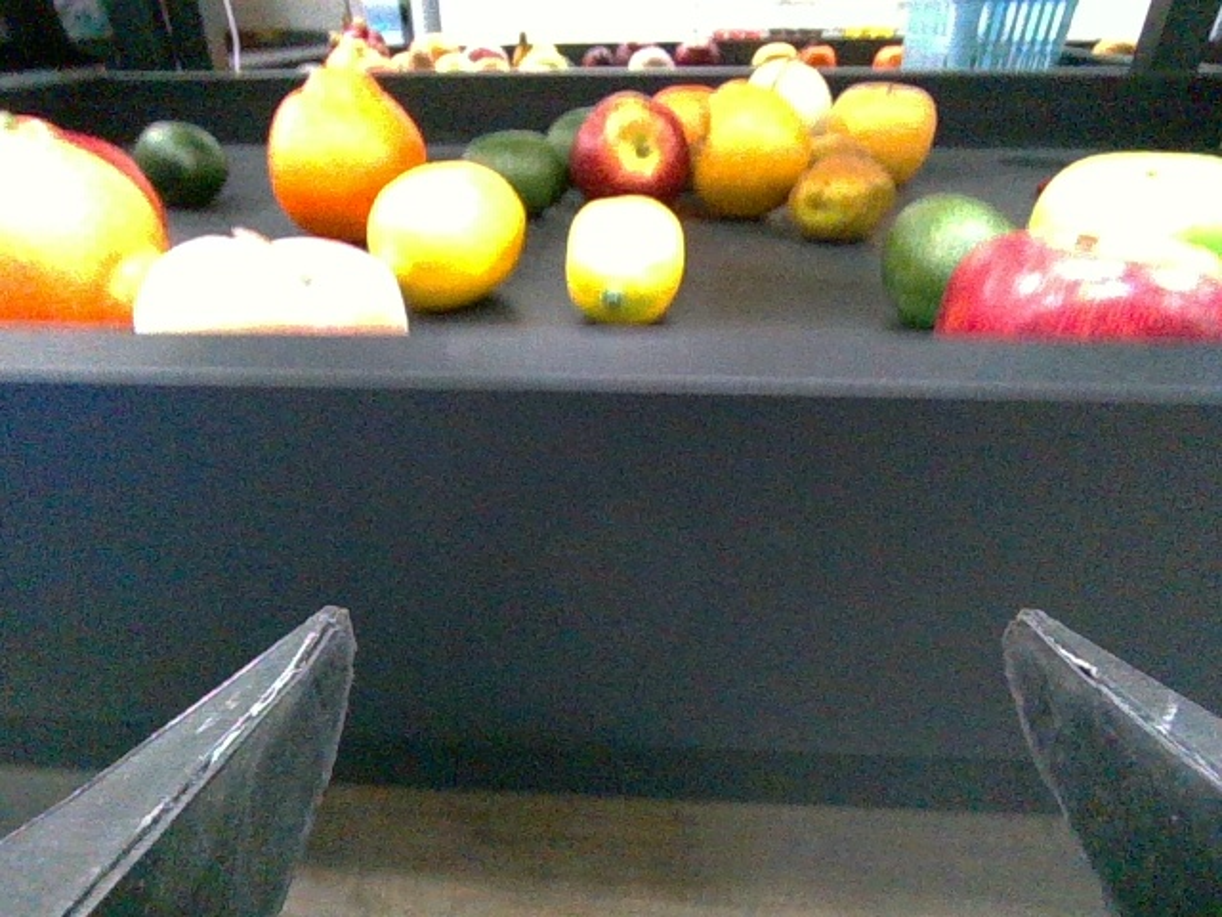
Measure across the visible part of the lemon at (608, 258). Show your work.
Real span ≈ 5.7 cm
Endpoints: (566, 255), (684, 264)
Span in the image = √((684 − 566)² + (264 − 255)²) = 118 px
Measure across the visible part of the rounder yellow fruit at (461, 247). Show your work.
Real span ≈ 7.2 cm
Endpoints: (406, 172), (493, 290)
Span in the image = √((493 − 406)² + (290 − 172)²) = 147 px
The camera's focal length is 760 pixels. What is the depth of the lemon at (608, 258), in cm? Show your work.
Distance from the camera = focal length × real span / span in the image = 760 × 5.7 / 118 = 36.7 cm
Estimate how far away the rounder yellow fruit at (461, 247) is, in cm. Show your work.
Distance from the camera = focal length × real span / span in the image = 760 × 7.2 / 147 = 37.2 cm
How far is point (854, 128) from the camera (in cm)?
56.4
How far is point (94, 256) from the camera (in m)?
0.280
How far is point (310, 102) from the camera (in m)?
0.435
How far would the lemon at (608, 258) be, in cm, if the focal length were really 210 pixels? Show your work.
Distance from the camera = focal length × real span / span in the image = 210 × 5.7 / 118 = 10.1 cm
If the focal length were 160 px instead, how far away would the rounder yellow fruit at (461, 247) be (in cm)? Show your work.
Distance from the camera = focal length × real span / span in the image = 160 × 7.2 / 147 = 7.8 cm
